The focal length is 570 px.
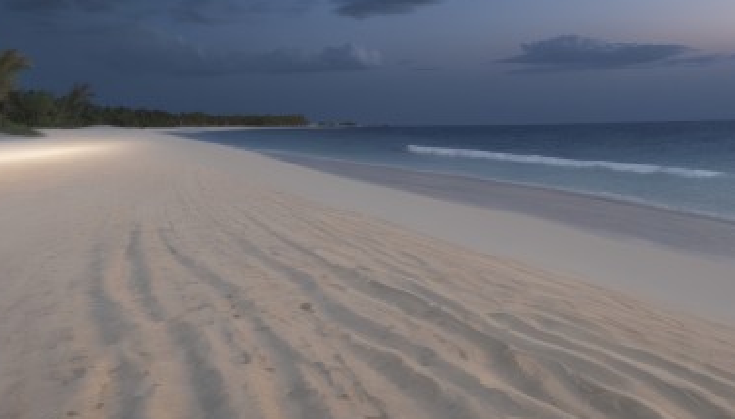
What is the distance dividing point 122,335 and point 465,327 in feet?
6.99

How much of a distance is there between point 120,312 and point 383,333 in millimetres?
1855

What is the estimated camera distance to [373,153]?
1676 inches

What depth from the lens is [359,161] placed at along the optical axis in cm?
3302

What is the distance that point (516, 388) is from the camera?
2.93 metres

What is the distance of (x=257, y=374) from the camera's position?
10.3 feet

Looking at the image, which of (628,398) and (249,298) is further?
(249,298)

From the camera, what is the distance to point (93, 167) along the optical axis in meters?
17.5

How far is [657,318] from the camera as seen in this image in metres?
4.54

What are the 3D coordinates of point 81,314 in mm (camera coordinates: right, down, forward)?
(-1905, 694, 4239)

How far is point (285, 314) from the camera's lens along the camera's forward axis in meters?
4.16

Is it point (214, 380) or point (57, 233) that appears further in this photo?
point (57, 233)

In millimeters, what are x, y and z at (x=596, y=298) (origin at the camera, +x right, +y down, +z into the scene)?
(2058, 800, 4988)

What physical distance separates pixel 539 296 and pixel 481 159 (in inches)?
1209

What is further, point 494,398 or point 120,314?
point 120,314

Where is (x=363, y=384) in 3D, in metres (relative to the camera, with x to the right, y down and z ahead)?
(0.00, 0.88, 3.01)

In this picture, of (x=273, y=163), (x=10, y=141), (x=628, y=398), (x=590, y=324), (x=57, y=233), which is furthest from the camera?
(x=10, y=141)

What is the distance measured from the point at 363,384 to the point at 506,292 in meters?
2.23

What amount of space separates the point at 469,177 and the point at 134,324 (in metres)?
19.3

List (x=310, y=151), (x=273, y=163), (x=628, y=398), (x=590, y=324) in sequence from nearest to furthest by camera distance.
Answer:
(x=628, y=398) < (x=590, y=324) < (x=273, y=163) < (x=310, y=151)

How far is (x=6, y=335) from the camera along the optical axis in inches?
151

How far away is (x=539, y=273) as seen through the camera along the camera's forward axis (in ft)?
19.7

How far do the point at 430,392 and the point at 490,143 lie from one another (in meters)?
65.0
